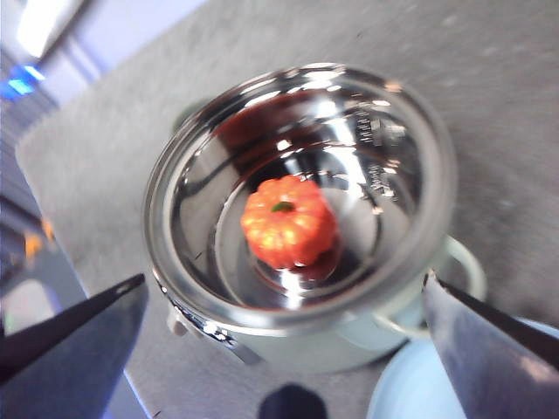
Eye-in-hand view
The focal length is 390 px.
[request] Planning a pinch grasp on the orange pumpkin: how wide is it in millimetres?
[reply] 70
